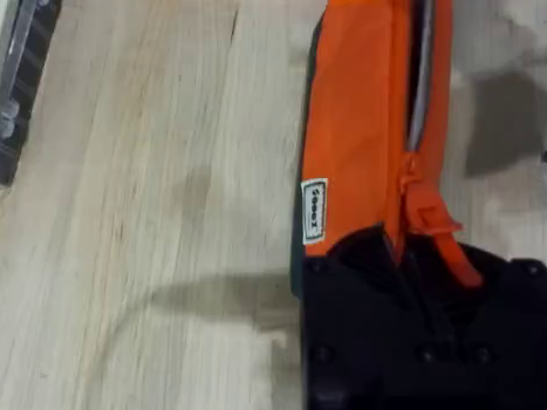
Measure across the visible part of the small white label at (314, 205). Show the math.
True size ~ 3.3 cm
Opposite edges: (314, 179), (314, 243)
Size in the image = 243 - 179 = 64 px
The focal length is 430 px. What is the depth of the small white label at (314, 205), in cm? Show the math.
Distance from the camera = focal length * true size / size in the image = 430 * 3.3 / 64 = 22.2 cm
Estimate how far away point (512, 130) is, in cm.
30.9
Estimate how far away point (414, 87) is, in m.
0.20
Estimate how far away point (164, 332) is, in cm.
28.0
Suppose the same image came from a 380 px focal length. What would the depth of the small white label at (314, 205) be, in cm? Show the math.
Distance from the camera = focal length * true size / size in the image = 380 * 3.3 / 64 = 19.6 cm
